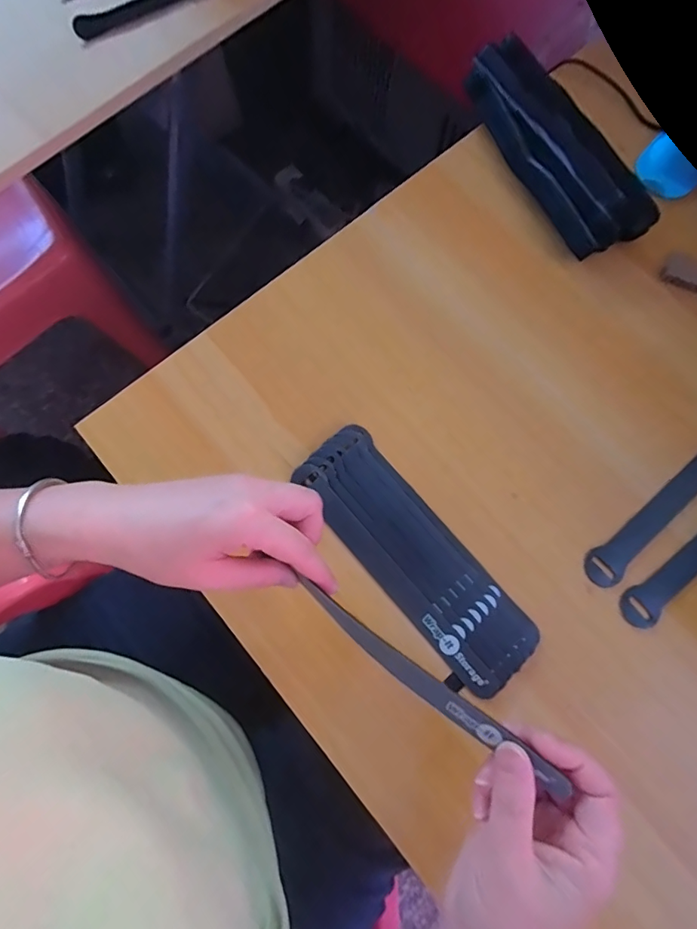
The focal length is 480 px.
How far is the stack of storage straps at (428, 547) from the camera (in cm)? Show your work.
Edges: (319, 448), (515, 673)
True size: about 21.0 cm
Size in the image = sqrt((515 - 319)^2 + (673 - 448)^2) = 298 px
Depth = focal length * true size / size in the image = 480 * 21.0 / 298 = 33.8 cm
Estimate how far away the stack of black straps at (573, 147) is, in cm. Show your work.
Edges: (486, 45), (631, 241)
True size: about 20.4 cm
Size in the image = sqrt((631 - 486)^2 + (241 - 45)^2) = 244 px
Depth = focal length * true size / size in the image = 480 * 20.4 / 244 = 40.1 cm
